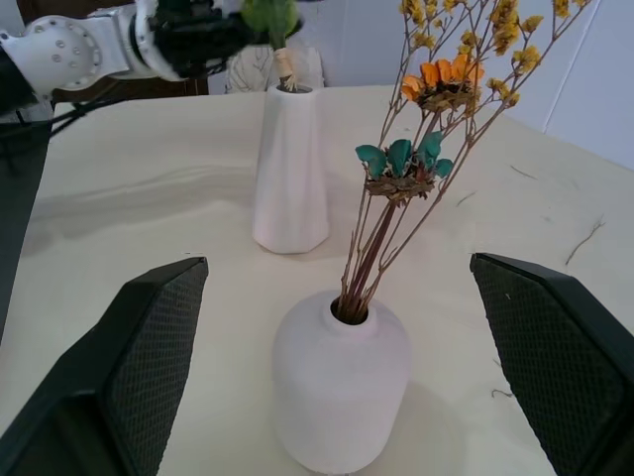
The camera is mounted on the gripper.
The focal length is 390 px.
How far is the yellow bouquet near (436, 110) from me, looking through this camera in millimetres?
184 millimetres
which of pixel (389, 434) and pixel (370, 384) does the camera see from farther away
pixel (389, 434)
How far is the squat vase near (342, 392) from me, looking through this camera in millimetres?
176 millimetres
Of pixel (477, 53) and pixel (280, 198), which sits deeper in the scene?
pixel (280, 198)
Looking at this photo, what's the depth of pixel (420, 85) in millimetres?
178 millimetres
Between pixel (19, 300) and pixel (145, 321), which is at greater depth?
pixel (19, 300)
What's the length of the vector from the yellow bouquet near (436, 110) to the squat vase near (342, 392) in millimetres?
138 millimetres
